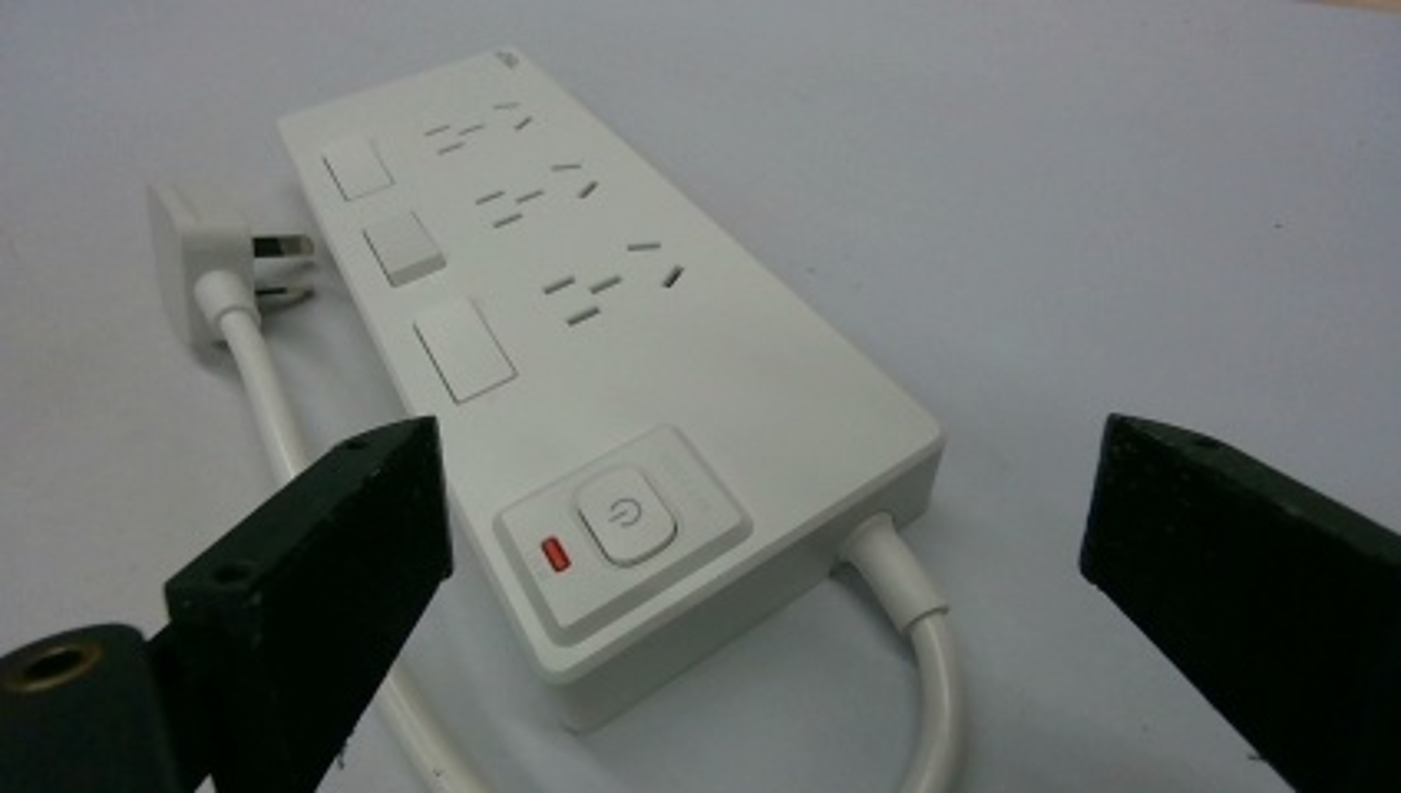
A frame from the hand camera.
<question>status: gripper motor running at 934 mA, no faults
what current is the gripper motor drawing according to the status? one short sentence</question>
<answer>the gripper motor is drawing 934 mA.</answer>
<question>How far would I have to move to get from the power button at (622,517) to the red light at (556,553) in a straight line (cm)? Leave out the unit.</question>
<answer>1.3</answer>
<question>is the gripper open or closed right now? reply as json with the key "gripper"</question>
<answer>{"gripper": "open"}</answer>
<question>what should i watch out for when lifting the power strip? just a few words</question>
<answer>don't snag or yank the cord</answer>
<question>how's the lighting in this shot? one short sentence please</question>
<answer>the lighting is soft and a bit dim, with no harsh glare.</answer>
<question>How much jaw opening does the power button at (622,517) require (cm)? Leave out the unit.</question>
<answer>1.3</answer>
